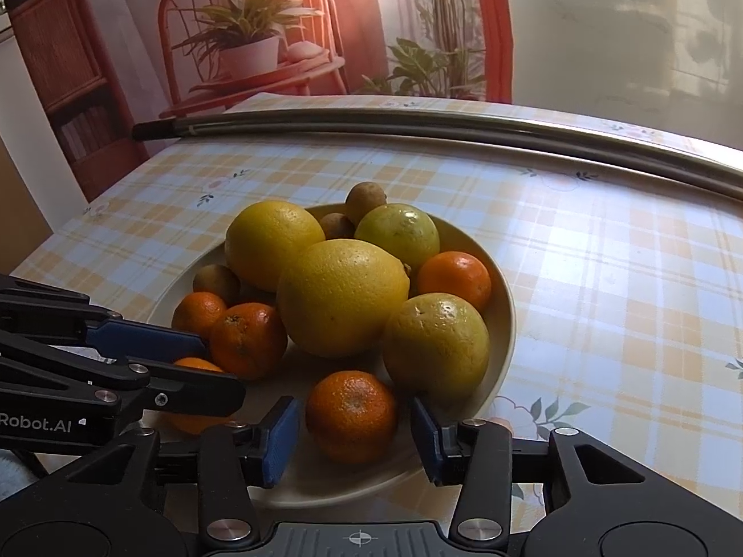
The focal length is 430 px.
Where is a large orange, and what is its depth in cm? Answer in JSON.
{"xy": [249, 340], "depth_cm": 19.2}
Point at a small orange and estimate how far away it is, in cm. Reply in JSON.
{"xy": [455, 273], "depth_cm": 19.8}
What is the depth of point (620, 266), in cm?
23.1
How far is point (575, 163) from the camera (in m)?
0.326
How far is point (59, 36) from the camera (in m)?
0.650
